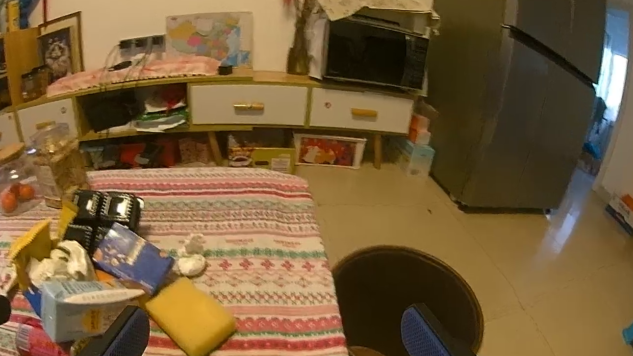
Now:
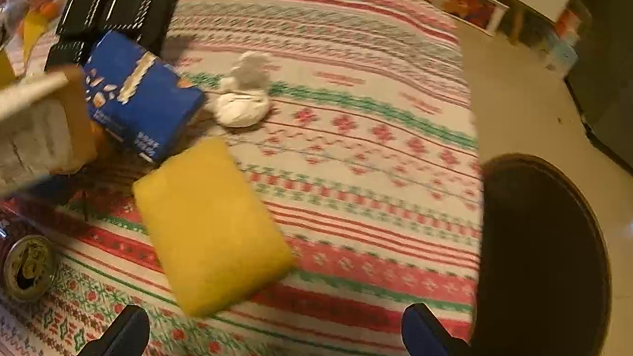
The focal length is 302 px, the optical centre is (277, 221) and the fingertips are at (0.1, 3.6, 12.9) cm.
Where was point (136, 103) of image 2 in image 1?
[137, 265]
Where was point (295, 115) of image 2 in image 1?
[219, 265]
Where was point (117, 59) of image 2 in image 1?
[122, 240]
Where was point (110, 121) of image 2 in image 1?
[123, 274]
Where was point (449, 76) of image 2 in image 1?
[304, 221]
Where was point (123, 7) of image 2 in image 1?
[116, 207]
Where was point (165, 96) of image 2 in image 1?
[154, 261]
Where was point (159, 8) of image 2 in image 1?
[134, 207]
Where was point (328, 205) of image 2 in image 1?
[246, 302]
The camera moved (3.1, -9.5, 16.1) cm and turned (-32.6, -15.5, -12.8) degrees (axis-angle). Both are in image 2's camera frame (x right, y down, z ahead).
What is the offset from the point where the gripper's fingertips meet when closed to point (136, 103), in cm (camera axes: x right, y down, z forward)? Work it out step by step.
In image 1: (137, 265)
Lens distortion: large, but it mostly cancels out here
Corrected for the turn = (137, 265) rotated by (32.6, 15.5, 12.8) degrees = (233, 64)
Disparity in x = 233 - 136 = 97 px
Pixels from centre = 233 - 277 = -44 px
Depth = (focal length * move right - pixels from centre * move ahead) / disparity = (302 * 3.1 - (-44) * 16.1) / 97 = (936.2 - (-708.4)) / 97 = 1644.6 / 97 = 17.0 cm
Right of the camera: about -9.2 cm
Down from the camera: about -7.6 cm
Offset = (right, down, depth) - fingertips = (-9.2, -7.6, 17.0) - (0.1, 3.6, 12.9) = (-9.3, -11.2, 4.1) cm
Would the fingertips close on that exact spot? no
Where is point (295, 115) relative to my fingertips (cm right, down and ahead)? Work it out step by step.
In image 1: (219, 265)
Lens distortion: too large to triangulate
Depth: about 20.8 cm
Right of the camera: about 1.3 cm
Down from the camera: about -7.7 cm
Offset = (right, down, depth) - fingertips = (1.3, -7.7, 20.8) - (0.1, 3.6, 12.9) = (1.2, -11.3, 7.9) cm
Would the fingertips close on that exact spot? no
